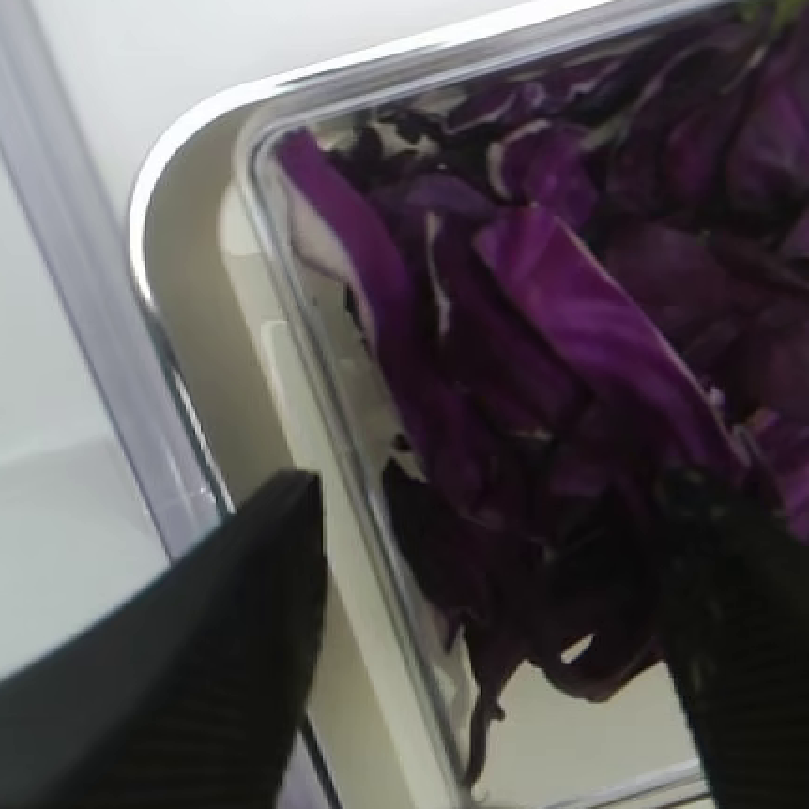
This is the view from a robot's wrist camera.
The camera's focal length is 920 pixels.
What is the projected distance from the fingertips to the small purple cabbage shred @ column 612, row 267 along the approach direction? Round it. About 5 centimetres.
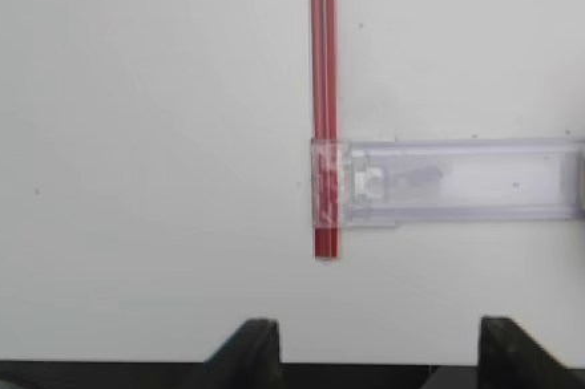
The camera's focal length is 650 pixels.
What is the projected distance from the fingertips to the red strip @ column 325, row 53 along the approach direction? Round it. About 18 centimetres.
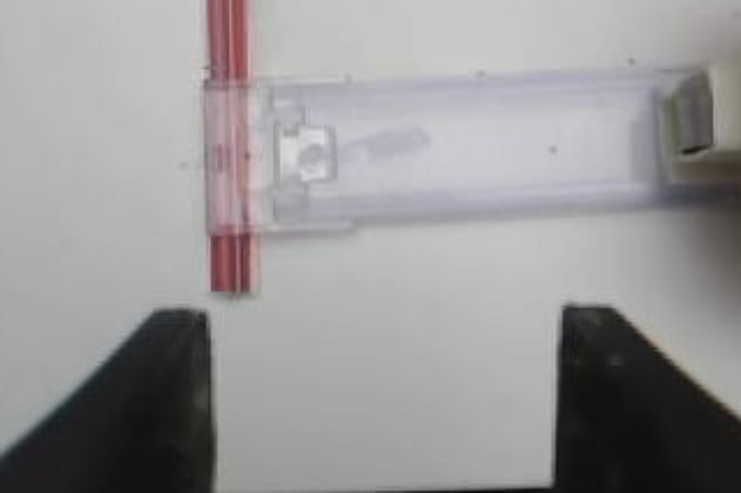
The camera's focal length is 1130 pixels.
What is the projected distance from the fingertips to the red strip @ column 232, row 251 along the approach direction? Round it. About 15 centimetres.
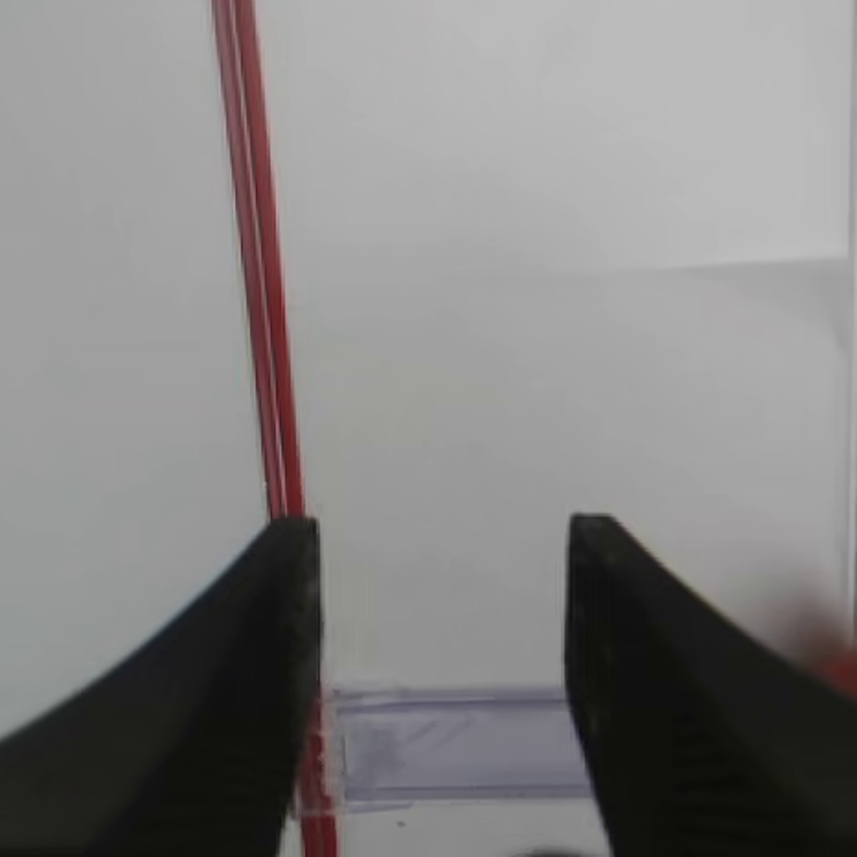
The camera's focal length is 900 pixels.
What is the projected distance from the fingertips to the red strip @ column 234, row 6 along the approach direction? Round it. About 15 centimetres.
